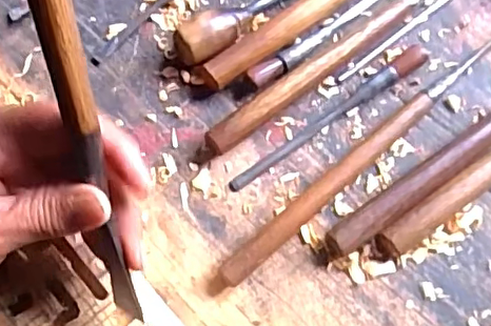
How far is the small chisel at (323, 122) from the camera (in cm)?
38.7
